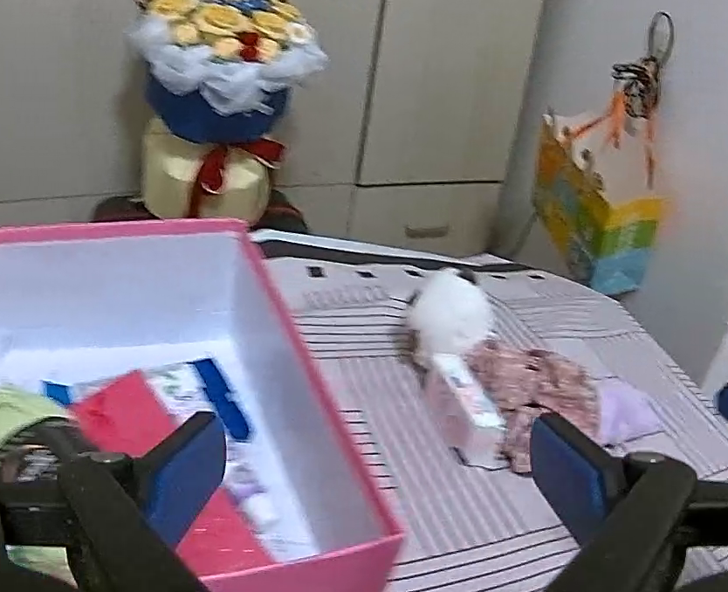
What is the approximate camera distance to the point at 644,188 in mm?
928

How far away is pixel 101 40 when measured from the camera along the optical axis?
2.984ft

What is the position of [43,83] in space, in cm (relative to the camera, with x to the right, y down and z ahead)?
(-51.0, -33.2, 90.5)

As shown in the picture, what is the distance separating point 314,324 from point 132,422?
0.693ft

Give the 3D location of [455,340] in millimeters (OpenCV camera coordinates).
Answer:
(70, 34, 498)

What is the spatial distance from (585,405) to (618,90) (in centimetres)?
65.5

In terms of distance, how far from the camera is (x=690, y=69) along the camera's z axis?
2.850ft

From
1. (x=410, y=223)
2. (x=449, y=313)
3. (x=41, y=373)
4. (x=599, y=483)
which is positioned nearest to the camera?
(x=599, y=483)

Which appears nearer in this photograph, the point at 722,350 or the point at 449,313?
the point at 449,313

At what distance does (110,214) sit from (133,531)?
971 millimetres

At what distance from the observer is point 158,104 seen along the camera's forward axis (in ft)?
2.662

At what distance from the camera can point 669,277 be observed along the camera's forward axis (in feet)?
3.099

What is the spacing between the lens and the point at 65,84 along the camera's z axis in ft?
3.022

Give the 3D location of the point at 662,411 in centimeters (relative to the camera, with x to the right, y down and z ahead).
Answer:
(26.6, 10.5, 53.3)

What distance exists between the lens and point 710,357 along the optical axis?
87.1 centimetres

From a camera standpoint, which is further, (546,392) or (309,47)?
(309,47)

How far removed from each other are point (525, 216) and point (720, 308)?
559 mm

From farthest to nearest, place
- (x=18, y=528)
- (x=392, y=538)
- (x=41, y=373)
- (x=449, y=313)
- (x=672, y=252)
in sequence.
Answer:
1. (x=672, y=252)
2. (x=449, y=313)
3. (x=41, y=373)
4. (x=392, y=538)
5. (x=18, y=528)

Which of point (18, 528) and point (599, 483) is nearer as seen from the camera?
point (18, 528)

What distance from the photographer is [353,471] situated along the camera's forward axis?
0.293 meters

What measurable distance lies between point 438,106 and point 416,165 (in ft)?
0.415

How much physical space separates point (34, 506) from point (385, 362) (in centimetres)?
44.7

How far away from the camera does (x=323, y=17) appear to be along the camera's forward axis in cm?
103.2
